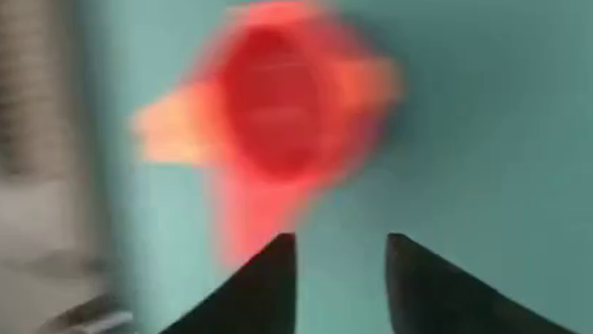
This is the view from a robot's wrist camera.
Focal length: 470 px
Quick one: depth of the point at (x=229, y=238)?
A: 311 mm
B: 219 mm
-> A
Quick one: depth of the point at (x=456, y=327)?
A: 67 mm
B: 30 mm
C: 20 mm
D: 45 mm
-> A
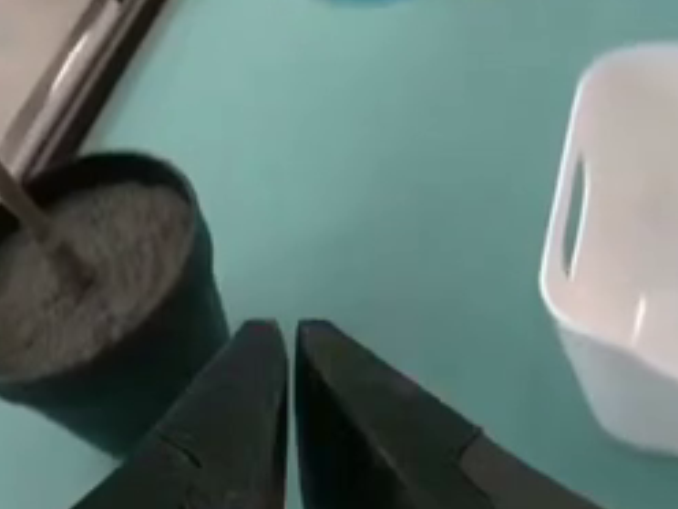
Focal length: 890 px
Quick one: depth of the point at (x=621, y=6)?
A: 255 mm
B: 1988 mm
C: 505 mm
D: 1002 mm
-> C
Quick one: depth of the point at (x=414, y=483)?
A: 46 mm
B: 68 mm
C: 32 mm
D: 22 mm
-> B
